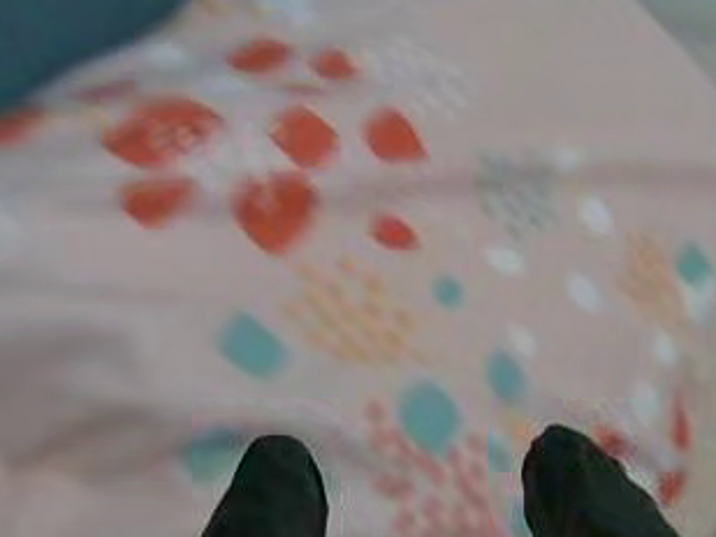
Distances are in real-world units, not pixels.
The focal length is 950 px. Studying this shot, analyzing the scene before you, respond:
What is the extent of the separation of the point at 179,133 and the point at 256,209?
0.140 feet

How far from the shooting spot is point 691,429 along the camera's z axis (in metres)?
0.472

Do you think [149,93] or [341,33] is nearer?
[149,93]

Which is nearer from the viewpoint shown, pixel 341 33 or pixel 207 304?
pixel 207 304

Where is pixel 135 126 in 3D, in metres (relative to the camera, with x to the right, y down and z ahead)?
(-0.083, -0.053, 0.360)

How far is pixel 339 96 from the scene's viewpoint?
0.411m

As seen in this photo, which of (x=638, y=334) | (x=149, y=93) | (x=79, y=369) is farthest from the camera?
(x=638, y=334)

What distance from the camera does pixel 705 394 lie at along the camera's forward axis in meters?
0.499

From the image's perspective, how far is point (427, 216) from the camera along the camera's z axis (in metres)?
0.395

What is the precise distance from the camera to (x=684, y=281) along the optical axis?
0.490 m

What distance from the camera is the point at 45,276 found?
303mm

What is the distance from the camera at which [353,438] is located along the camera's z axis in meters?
0.318

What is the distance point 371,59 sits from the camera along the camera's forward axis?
44.4 cm

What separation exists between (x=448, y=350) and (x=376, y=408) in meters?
0.046

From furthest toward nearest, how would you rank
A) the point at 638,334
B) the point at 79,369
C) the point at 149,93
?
the point at 638,334 > the point at 149,93 > the point at 79,369

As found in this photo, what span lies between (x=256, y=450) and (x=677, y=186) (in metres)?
0.460

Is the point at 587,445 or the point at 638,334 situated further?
the point at 638,334

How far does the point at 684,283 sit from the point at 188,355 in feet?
0.947

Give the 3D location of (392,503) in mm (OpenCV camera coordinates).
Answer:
(12, 79, 314)

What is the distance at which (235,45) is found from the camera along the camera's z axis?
434 millimetres

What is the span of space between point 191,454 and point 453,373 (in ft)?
0.353

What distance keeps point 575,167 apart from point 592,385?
117 mm

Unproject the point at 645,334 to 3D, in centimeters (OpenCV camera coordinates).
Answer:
(13.5, 3.1, 44.7)
